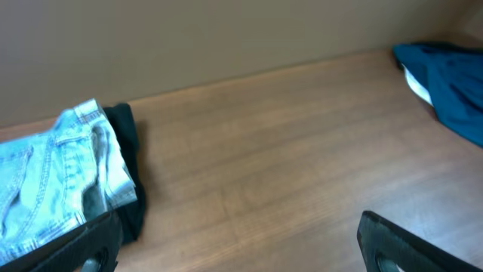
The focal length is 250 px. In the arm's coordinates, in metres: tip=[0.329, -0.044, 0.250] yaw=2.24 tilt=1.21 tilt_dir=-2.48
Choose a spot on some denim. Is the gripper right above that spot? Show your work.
Denim: at (68, 182)
Going straight down, the gripper lands: below the image
Gap right in the image ≈ -0.222 m
Gap up in the image ≈ 0.131 m
Image right, in the arm's axes = (cos(yaw), sin(yaw)) = (cos(2.24), sin(2.24)) = (-0.620, 0.784)
Image up, in the arm's axes = (-sin(yaw), cos(yaw)) = (-0.784, -0.620)
Move = gap right * image right + gap up * image up = -0.222 * (-0.620, 0.784) + 0.131 * (-0.784, -0.620) = (0.035, -0.255) m
Goal = tip + move = (0.329, -0.044) + (0.035, -0.255) = (0.364, -0.299) m
Distance to move = sqrt(0.035^2 + (-0.255)^2) = 0.257 m
Lined up (within 0.02 m)? 0.257 >= 0.02, so no
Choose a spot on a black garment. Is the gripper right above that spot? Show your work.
Black garment: at (131, 211)
Going straight down, the gripper lands: below the image
Gap right in the image ≈ -0.151 m
Gap up in the image ≈ 0.116 m
Image right, in the arm's axes = (cos(yaw), sin(yaw)) = (cos(2.24), sin(2.24)) = (-0.620, 0.784)
Image up, in the arm's axes = (-sin(yaw), cos(yaw)) = (-0.784, -0.620)
Move = gap right * image right + gap up * image up = -0.151 * (-0.620, 0.784) + 0.116 * (-0.784, -0.620) = (0.003, -0.190) m
Goal = tip + move = (0.329, -0.044) + (0.003, -0.190) = (0.332, -0.234) m
Distance to move = sqrt(0.003^2 + (-0.190)^2) = 0.190 m
Lined up (within 0.02 m)? 0.190 >= 0.02, so no
